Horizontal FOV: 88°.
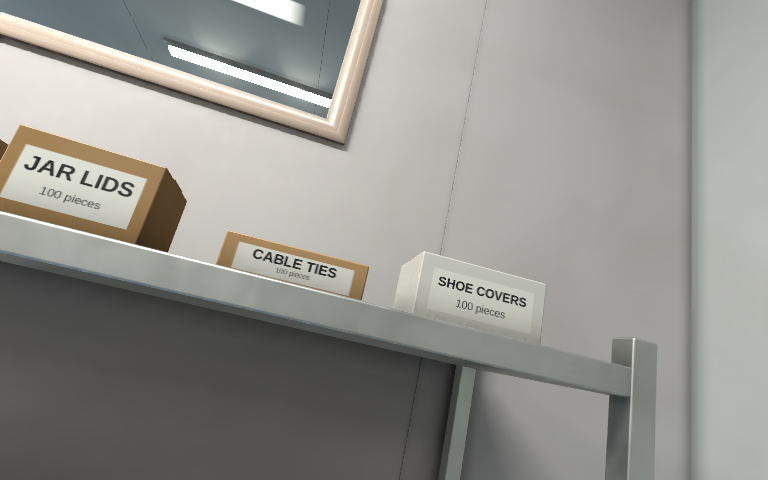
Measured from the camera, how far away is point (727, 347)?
0.854m

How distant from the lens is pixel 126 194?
365 mm

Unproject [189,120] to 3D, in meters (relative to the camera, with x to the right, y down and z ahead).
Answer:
(-0.375, -0.231, 0.762)

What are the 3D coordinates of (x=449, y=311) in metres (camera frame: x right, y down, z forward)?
(0.070, 0.076, 0.420)

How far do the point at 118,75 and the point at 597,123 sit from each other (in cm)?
108.2

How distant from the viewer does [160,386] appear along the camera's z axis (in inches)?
25.76

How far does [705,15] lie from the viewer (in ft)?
3.766

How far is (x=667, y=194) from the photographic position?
3.331 feet

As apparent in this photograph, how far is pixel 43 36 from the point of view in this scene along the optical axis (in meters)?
0.722

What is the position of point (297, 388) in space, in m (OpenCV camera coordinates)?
(-0.154, 0.265, 0.704)

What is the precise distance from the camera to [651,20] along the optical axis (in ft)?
3.766

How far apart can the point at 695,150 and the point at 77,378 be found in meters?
1.466

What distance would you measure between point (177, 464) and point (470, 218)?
70.0cm

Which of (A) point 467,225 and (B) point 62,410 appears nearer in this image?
(B) point 62,410

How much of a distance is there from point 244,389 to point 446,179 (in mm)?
576

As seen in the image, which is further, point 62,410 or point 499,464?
point 499,464

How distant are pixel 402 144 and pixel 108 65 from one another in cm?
58.0

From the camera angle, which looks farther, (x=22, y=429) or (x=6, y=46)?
(x=6, y=46)

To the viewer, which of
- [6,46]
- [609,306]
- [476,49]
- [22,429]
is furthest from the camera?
[476,49]

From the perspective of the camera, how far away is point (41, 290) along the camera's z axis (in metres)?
0.644

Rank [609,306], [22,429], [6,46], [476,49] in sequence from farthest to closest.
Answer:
[476,49] > [609,306] > [6,46] > [22,429]

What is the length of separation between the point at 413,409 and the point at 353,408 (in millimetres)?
115

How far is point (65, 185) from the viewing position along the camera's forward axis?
353 mm
